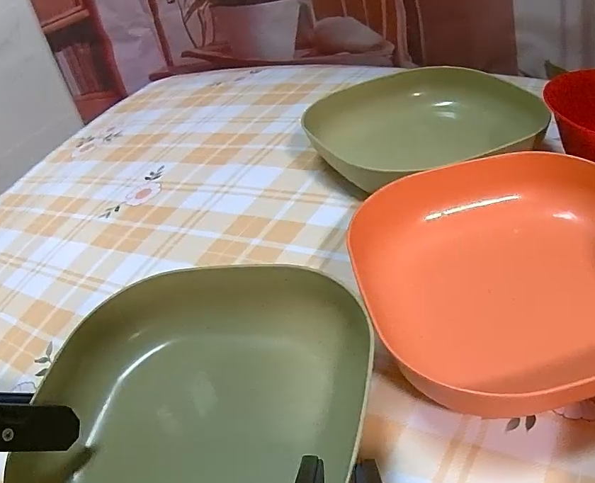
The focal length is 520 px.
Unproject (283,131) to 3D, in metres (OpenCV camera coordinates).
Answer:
(-0.012, -0.088, 0.416)

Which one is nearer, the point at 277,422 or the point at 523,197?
the point at 277,422

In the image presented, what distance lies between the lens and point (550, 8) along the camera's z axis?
0.45 meters

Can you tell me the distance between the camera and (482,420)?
178 mm

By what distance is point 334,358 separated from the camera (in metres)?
0.19

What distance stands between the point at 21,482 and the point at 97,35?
2.768 ft

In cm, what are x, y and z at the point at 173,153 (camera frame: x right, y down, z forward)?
(-10.4, -7.7, 43.8)

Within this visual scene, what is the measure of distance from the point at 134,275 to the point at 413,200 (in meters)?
0.17

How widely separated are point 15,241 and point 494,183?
1.207ft

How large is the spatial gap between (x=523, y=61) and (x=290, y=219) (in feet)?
1.17

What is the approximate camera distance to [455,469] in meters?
0.17

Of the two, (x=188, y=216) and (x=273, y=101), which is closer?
(x=188, y=216)

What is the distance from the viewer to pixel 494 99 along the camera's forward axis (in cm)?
34.6

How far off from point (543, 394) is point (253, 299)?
0.383 ft

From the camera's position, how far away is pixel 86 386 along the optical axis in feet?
0.66

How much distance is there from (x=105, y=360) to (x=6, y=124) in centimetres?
105.5

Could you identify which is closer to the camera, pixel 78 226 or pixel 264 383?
pixel 264 383

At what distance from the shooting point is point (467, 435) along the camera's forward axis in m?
0.17

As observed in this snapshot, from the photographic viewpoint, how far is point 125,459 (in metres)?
0.18

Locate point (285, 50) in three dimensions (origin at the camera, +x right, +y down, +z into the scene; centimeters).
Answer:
(-1.9, -24.9, 66.0)

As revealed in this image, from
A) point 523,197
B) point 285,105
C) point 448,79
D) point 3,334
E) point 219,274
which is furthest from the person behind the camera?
point 285,105

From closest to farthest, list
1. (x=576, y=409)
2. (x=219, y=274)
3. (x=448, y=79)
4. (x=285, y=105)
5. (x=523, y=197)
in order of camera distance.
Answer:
(x=576, y=409)
(x=219, y=274)
(x=523, y=197)
(x=448, y=79)
(x=285, y=105)

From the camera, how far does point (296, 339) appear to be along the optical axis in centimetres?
20.3
